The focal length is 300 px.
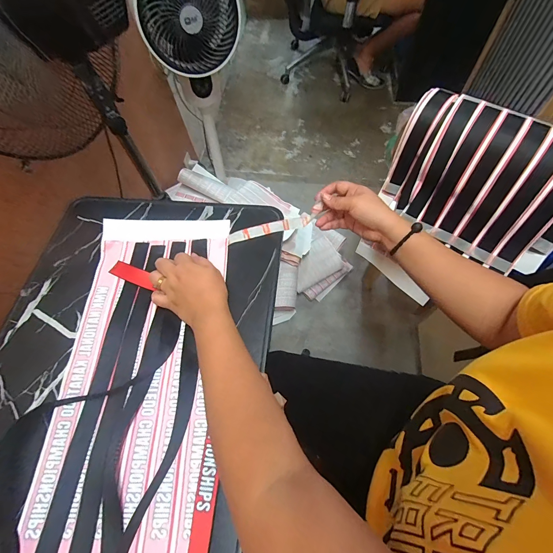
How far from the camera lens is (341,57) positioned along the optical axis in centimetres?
165.7

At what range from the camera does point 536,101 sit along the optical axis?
110.6 cm

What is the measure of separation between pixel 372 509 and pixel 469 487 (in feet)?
0.632

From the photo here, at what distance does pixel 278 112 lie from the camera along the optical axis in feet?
5.531

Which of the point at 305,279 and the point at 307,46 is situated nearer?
the point at 305,279

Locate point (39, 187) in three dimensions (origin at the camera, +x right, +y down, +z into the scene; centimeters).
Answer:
(-50.5, -18.9, 64.1)

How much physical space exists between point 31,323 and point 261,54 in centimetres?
217.6

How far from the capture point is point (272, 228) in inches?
19.57

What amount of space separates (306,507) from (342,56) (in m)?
2.018

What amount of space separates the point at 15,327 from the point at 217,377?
0.355 metres

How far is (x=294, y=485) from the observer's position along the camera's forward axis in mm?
231

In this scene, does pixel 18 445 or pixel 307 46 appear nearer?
pixel 18 445

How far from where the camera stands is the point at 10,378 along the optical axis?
1.350 feet

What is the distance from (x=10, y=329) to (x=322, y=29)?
6.353ft

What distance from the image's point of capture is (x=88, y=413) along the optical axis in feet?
1.269

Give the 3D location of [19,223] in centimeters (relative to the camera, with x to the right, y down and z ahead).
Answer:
(-51.8, -10.7, 60.6)

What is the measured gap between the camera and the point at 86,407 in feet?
1.280

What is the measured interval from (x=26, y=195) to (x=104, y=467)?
0.561 m

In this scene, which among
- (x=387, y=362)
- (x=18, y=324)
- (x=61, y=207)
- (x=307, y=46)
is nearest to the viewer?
(x=18, y=324)

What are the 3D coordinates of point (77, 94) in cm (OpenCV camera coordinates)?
(-35.4, -32.2, 53.3)

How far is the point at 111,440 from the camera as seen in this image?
14.53 inches

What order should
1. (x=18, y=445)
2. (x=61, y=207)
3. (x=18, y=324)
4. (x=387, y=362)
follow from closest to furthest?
(x=18, y=445) → (x=18, y=324) → (x=61, y=207) → (x=387, y=362)
